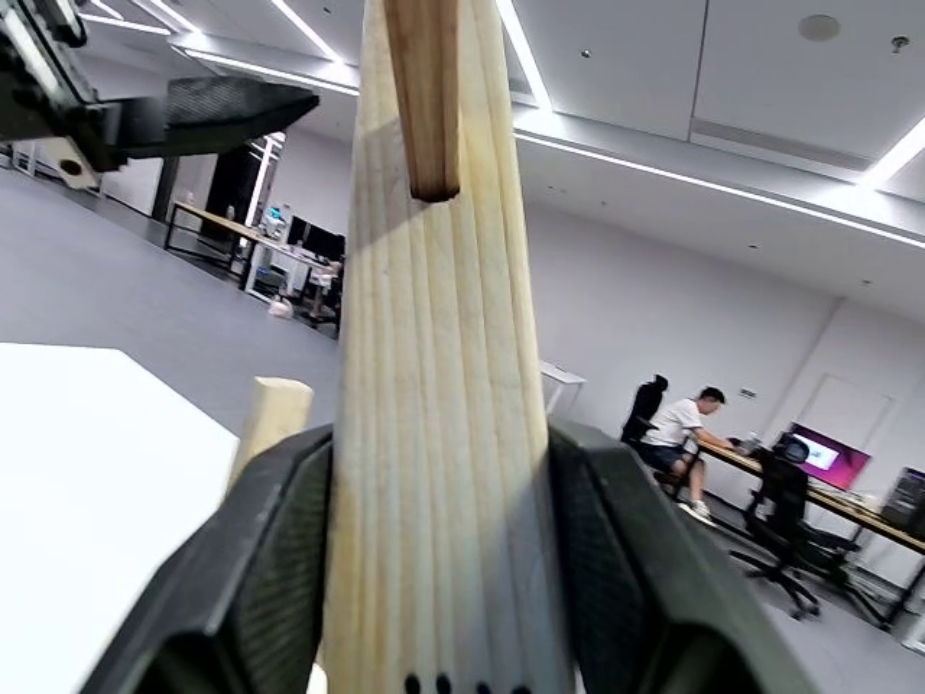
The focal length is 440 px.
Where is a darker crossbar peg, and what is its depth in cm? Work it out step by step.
Position in the image: (425, 103)
Opposite edges: (398, 102), (457, 101)
Size in the image = sqrt((457 - 398)^2 + (102 - 101)^2) = 59 px
True size: about 1.1 cm
Distance from the camera = focal length * true size / size in the image = 440 * 1.1 / 59 = 8.2 cm
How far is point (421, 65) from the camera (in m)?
0.071
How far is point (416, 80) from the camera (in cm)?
7.3
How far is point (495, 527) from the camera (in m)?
0.075
